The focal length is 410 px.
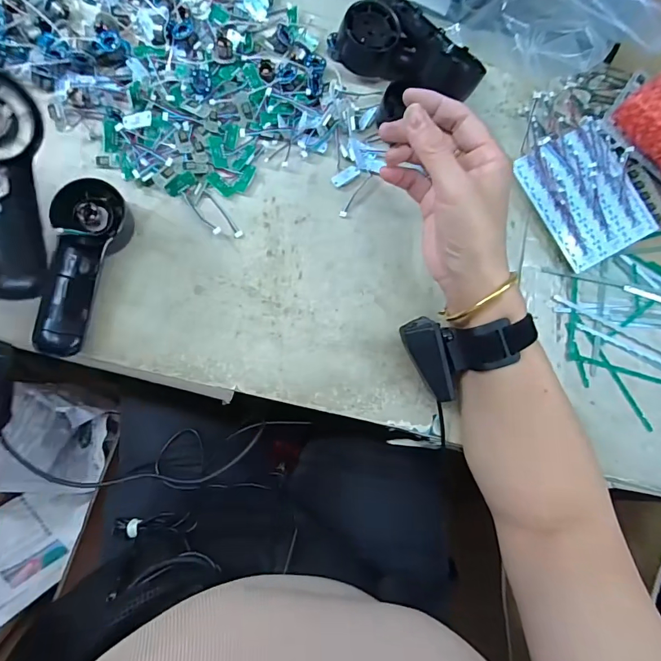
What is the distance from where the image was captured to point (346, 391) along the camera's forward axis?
1.236 ft

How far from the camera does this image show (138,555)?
377mm

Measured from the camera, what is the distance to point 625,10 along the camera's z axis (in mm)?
401

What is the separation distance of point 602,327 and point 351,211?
27.0 centimetres

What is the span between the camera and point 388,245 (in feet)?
1.328

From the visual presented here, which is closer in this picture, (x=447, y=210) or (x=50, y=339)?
(x=447, y=210)

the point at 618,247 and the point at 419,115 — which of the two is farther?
the point at 618,247

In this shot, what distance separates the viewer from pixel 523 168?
1.384 feet

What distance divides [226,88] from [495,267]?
0.307 metres

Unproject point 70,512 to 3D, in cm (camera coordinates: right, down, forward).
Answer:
(-52.2, 36.4, 81.7)

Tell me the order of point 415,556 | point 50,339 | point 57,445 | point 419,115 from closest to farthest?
point 419,115 < point 50,339 < point 415,556 < point 57,445

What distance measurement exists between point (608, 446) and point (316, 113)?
0.418 metres

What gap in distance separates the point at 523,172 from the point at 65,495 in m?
0.974

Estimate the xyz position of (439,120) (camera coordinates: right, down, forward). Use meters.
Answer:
(0.083, -0.162, 0.322)

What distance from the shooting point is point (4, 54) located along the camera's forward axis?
38.3 cm

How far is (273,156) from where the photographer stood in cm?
40.5

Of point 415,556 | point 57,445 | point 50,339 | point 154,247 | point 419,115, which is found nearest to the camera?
point 419,115

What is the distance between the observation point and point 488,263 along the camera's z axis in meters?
0.303

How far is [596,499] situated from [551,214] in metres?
0.260

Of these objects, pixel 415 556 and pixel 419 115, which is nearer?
pixel 419 115

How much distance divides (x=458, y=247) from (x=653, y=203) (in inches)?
11.10

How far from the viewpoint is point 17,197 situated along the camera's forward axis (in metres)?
0.290

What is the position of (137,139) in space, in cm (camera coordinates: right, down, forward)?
(-18.2, -18.1, 38.5)
